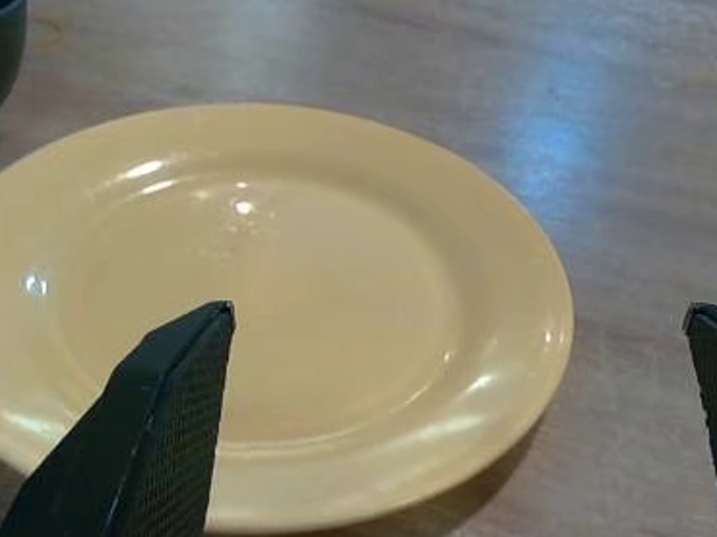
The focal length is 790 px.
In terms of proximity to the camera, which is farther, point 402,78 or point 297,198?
point 402,78

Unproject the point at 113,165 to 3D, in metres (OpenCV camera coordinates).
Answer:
(-0.095, -0.040, 0.303)

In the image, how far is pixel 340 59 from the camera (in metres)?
0.432

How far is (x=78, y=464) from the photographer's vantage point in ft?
0.241

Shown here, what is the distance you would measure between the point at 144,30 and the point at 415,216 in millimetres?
238

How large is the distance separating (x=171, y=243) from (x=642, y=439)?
0.166 m

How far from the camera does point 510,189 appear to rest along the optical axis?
1.085 ft

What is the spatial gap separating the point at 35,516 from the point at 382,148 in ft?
0.881

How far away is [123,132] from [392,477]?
191 mm

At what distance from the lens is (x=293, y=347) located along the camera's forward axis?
24.0 cm

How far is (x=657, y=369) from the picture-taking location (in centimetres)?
24.9

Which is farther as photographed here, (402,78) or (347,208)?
(402,78)

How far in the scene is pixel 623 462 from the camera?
220mm

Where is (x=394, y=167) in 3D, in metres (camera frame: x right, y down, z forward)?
(0.015, -0.041, 0.316)

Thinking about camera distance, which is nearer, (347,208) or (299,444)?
(299,444)

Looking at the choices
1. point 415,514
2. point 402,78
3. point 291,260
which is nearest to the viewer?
point 415,514

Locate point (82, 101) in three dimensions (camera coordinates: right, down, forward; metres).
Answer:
(-0.130, -0.079, 0.367)

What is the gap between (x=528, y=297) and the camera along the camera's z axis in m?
0.255

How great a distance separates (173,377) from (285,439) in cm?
13.1

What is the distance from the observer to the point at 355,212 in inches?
11.77

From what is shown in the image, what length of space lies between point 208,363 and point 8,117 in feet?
0.994

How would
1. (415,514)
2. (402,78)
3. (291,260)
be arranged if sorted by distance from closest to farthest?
(415,514) → (291,260) → (402,78)

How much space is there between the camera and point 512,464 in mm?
217
